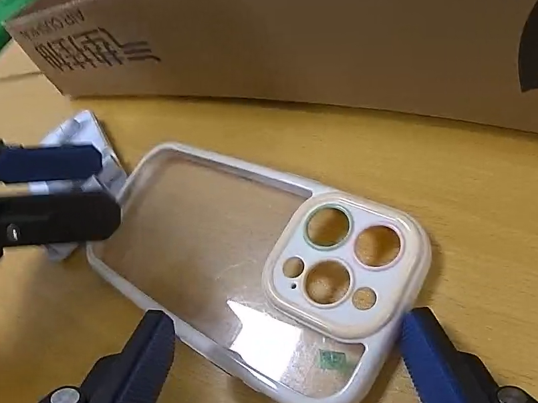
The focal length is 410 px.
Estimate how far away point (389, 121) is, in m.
0.169
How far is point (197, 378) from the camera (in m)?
0.139
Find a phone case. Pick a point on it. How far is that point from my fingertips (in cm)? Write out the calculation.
Where the fingertips would meet: pixel (287, 318), depth ≈ 12.9 cm
Phone case: pixel (289, 280), depth ≈ 13.5 cm
Ahead = object depth - fingertip depth = 13.5 - 12.9 = 0.6 cm
Right of the fingertips ≈ 0.1 cm
Down from the fingertips ≈ -1.2 cm
Straight-line distance = sqrt(ahead^2 + right^2 + down^2) = sqrt(0.6^2 + 0.1^2 + (-1.2)^2) = 1.3 cm
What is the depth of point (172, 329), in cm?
11.2
